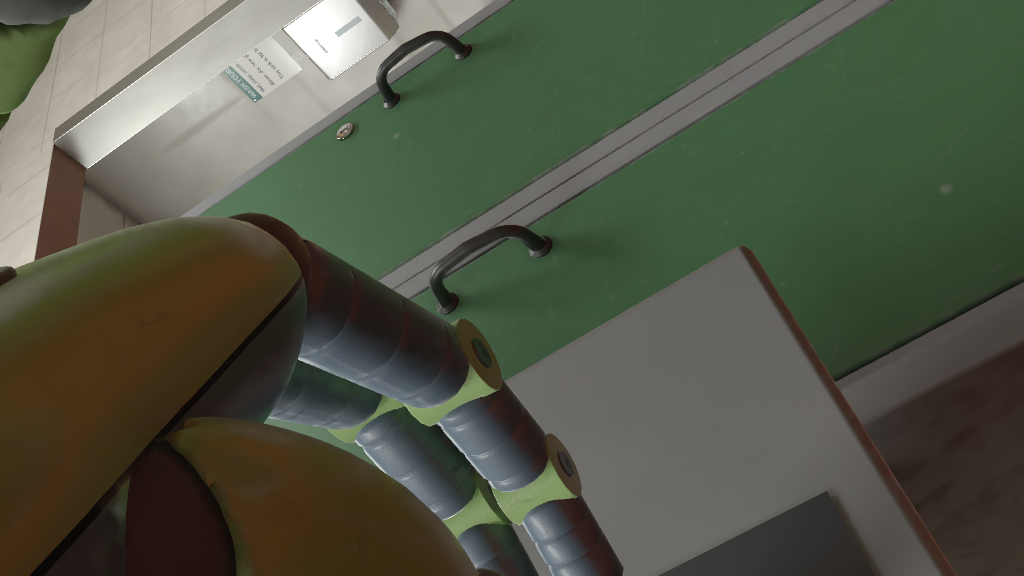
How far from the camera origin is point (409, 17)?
3.560m

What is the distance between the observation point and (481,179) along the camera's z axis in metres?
0.821

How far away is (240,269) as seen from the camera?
0.107 metres

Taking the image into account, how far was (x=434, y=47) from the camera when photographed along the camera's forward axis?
0.977 meters

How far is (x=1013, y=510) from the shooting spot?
564 millimetres

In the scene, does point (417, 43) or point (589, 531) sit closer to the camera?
point (589, 531)

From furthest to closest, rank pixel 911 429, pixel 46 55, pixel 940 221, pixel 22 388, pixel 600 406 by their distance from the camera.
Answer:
1. pixel 46 55
2. pixel 940 221
3. pixel 911 429
4. pixel 600 406
5. pixel 22 388

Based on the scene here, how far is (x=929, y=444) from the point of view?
1.566 feet

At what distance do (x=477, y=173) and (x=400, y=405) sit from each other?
0.651m

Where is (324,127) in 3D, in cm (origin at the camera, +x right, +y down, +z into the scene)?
(-20.3, -17.4, 100.4)

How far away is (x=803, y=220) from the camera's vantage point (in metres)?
0.625

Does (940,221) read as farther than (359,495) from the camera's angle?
Yes

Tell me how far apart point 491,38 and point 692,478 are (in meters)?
0.722

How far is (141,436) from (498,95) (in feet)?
2.690

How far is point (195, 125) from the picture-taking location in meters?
3.659

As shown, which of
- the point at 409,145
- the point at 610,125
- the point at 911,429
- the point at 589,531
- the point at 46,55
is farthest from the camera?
the point at 409,145

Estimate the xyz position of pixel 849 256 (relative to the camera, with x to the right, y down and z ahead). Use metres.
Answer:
(0.216, -0.020, 0.593)

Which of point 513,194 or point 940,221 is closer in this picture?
point 940,221

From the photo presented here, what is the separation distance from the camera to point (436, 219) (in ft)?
2.701

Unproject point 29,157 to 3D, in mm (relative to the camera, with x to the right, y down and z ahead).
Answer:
(-1356, -367, 2610)

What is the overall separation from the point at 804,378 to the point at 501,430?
5.42 inches

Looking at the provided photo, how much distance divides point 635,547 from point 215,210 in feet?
2.776

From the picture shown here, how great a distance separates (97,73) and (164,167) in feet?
3.596
